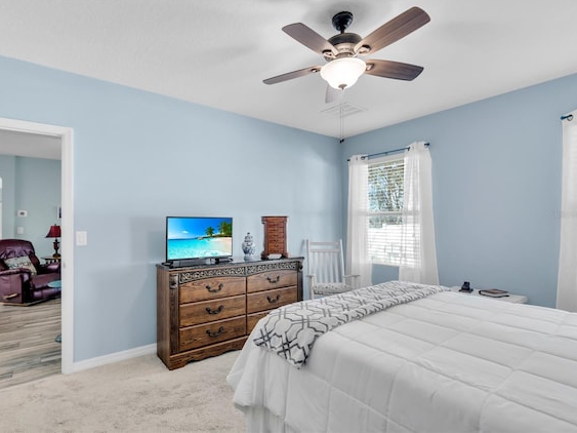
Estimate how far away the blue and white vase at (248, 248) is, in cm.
349.2
